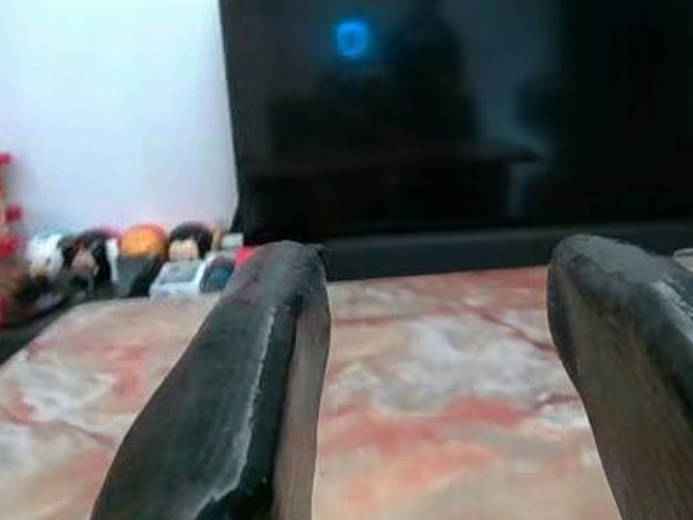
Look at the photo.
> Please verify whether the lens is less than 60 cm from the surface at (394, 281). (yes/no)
No.
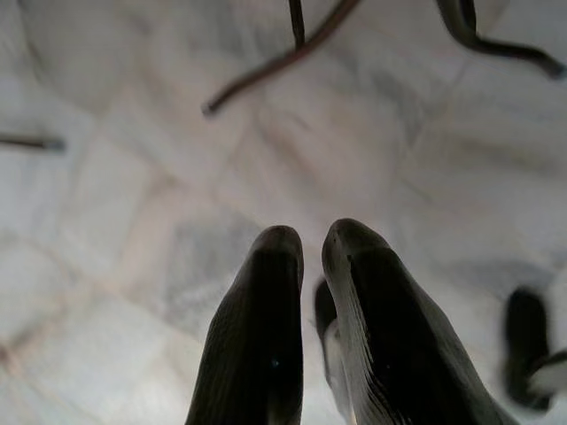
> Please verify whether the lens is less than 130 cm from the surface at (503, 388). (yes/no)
Yes.
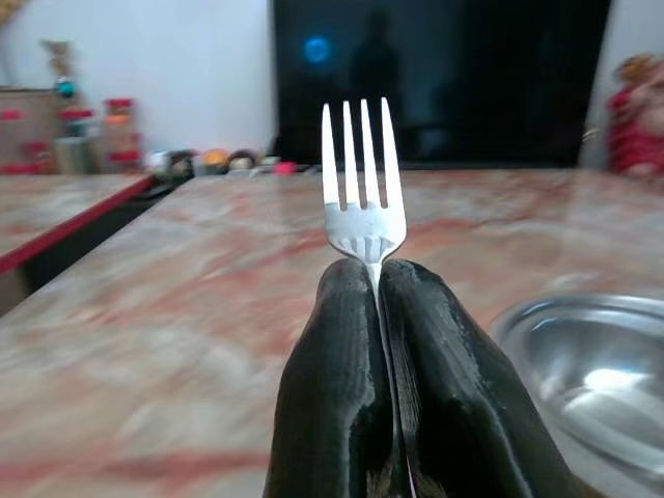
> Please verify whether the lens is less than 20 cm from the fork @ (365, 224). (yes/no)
Yes.
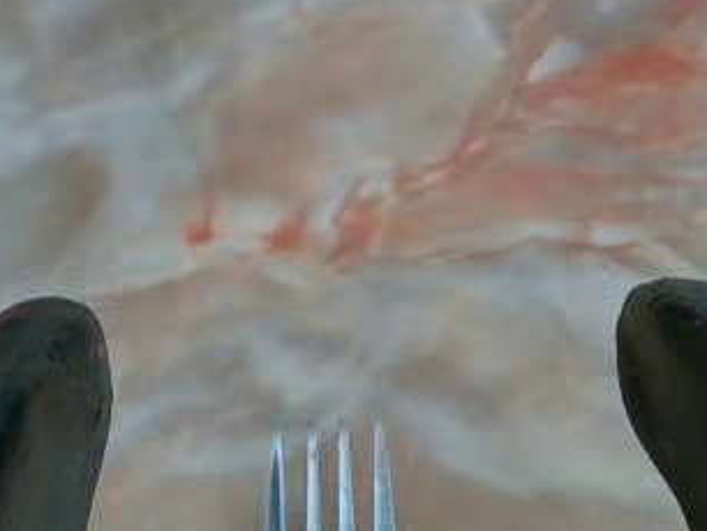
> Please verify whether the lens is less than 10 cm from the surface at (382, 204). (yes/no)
No.
